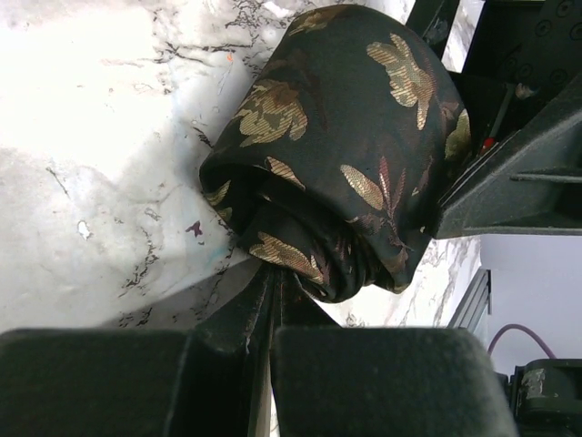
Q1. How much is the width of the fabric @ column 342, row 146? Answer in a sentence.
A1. To fit around the fabric @ column 342, row 146, the fingers should spread 7.8 centimeters.

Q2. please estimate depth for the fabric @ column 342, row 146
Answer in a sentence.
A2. The fabric @ column 342, row 146 is at a depth of 10.5 centimeters.

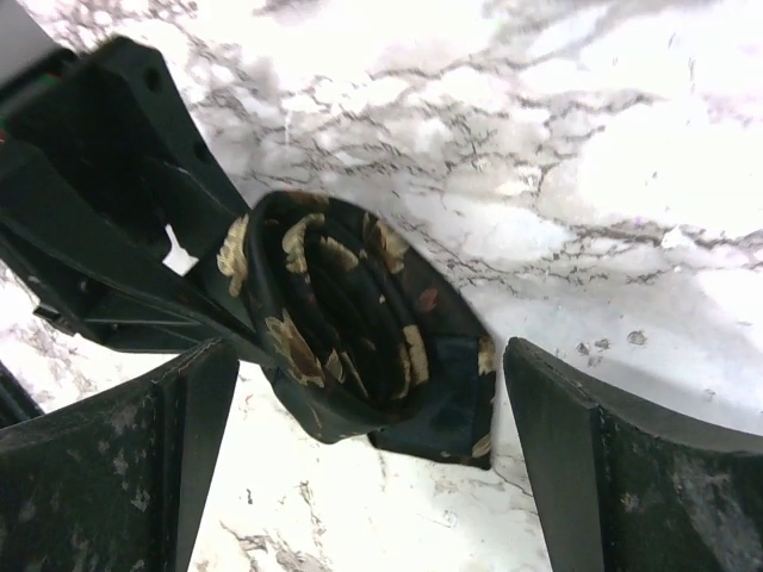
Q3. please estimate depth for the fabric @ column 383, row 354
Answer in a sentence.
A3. The fabric @ column 383, row 354 is at a depth of 19.3 centimeters.

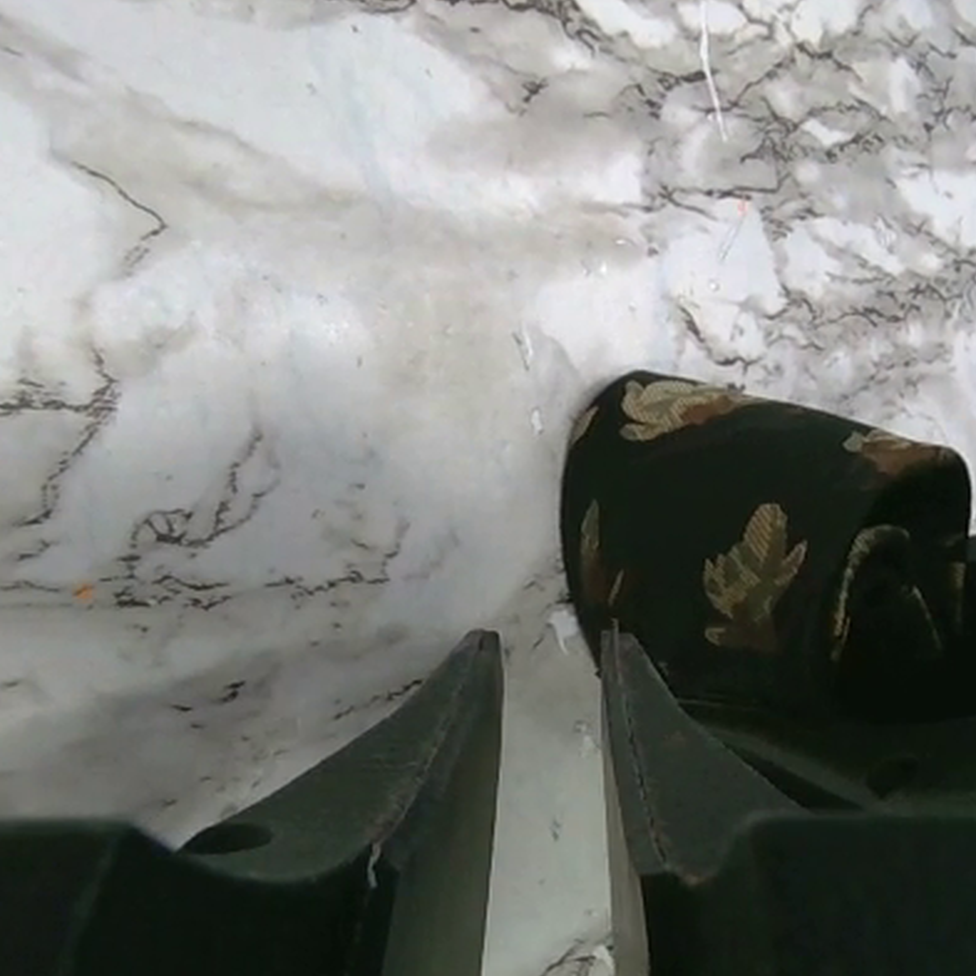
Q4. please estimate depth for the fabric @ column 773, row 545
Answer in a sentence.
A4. The fabric @ column 773, row 545 is at a depth of 17.3 centimeters.

